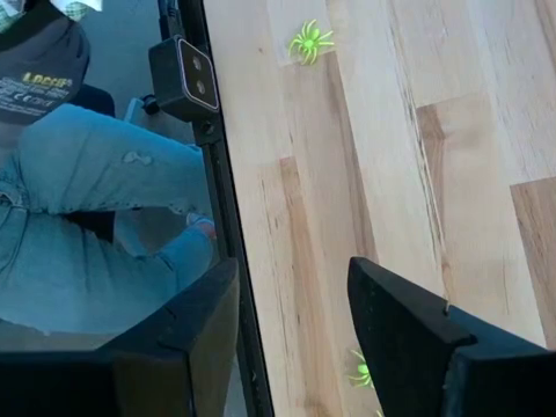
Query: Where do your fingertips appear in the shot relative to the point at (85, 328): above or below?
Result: above
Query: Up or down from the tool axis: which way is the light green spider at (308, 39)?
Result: up
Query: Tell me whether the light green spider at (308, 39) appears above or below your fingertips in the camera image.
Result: above
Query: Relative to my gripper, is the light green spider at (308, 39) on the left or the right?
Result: right
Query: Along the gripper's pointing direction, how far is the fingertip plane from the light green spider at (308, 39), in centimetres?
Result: 21.0
